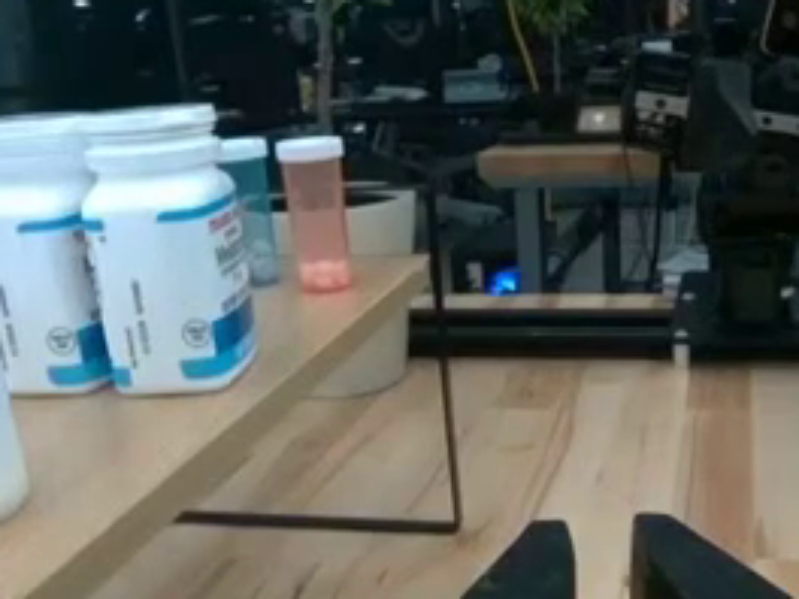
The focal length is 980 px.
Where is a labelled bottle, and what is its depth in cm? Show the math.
Position in the image: (16, 219)
Edges: (15, 120), (42, 391)
Size in pixels = sqrt((42 - 15)^2 + (391 - 120)^2) = 272 px
Physical size ≈ 8.2 cm
Distance = focal length * physical size / size in pixels = 980 * 8.2 / 272 = 29.5 cm
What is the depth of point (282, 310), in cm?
39.2
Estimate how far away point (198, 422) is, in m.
0.279
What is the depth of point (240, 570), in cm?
49.5
